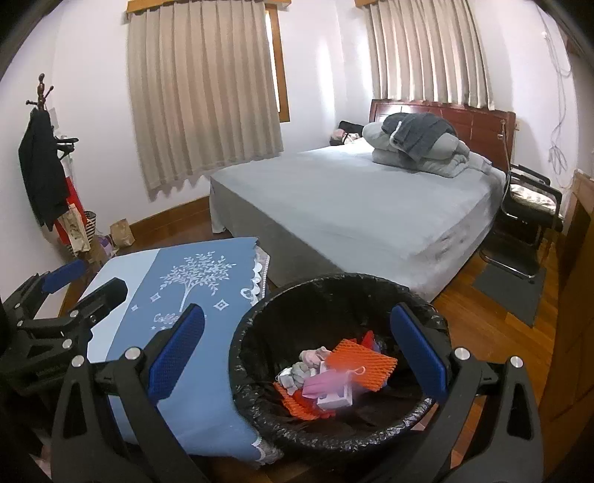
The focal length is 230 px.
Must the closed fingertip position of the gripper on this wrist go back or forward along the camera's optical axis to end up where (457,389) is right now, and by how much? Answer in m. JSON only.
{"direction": "back", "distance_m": 0.079}

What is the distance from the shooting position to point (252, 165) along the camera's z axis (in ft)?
5.68

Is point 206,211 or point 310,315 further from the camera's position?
point 206,211

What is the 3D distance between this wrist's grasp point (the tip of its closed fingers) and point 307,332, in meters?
0.34

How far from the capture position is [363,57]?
2.13 metres

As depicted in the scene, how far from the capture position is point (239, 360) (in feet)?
0.97

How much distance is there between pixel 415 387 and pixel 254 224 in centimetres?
101.1

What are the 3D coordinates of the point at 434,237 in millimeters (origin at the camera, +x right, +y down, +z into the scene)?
(457, -23, 670)

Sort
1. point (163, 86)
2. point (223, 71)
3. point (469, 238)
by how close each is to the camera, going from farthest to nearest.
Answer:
point (223, 71)
point (163, 86)
point (469, 238)

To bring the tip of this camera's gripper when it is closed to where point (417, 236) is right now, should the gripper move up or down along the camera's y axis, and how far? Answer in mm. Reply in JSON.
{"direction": "up", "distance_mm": 62}

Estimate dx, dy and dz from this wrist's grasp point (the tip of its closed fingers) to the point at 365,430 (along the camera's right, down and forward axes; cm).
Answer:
(9.5, 22.9, 10.5)

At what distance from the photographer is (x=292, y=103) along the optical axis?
2370mm

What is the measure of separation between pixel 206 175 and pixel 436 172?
2086 millimetres

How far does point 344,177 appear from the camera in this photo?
1.24 metres

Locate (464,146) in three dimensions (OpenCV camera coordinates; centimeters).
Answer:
(120.4, -70.2, 120.7)

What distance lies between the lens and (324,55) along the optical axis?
2.25m

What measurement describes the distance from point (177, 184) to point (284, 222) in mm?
1738

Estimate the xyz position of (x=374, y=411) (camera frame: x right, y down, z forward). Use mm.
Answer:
(122, 269, 278)

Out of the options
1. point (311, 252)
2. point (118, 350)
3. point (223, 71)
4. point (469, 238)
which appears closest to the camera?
point (118, 350)

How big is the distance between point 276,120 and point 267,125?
13.1 cm

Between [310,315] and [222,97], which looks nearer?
[310,315]

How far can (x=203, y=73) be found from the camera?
162.8 centimetres

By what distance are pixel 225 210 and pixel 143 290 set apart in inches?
47.61

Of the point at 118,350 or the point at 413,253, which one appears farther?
the point at 413,253

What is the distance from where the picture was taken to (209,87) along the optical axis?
5.645 ft

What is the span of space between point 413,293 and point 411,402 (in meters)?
0.19

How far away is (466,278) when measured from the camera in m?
1.03
